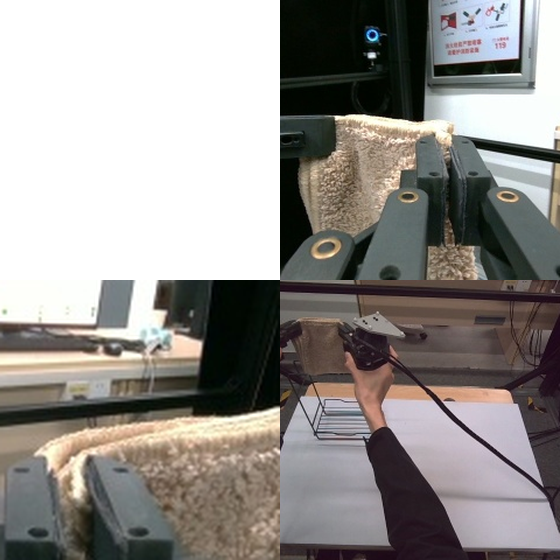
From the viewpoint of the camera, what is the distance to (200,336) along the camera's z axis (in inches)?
91.86

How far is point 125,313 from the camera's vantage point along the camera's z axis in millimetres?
2702

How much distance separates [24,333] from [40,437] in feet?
1.372

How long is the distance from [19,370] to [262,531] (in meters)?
1.327

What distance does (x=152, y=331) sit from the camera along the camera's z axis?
6.409 ft

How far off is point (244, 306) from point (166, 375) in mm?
365

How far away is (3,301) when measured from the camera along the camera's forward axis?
170.3 centimetres

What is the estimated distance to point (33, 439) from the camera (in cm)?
156.6

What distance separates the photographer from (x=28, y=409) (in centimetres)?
112.3

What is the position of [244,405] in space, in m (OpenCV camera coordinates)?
(0.289, -0.038, 1.573)

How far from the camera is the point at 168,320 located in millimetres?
2584

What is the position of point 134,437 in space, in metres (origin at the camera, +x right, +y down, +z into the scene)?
(-0.002, 0.004, 0.118)

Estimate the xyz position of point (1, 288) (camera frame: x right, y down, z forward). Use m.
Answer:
(-0.471, -0.451, 1.685)

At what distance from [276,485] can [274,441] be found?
1.3 cm

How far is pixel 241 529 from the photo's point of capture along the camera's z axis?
144 mm

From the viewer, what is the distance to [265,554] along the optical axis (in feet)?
0.509

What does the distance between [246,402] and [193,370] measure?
13.64 inches
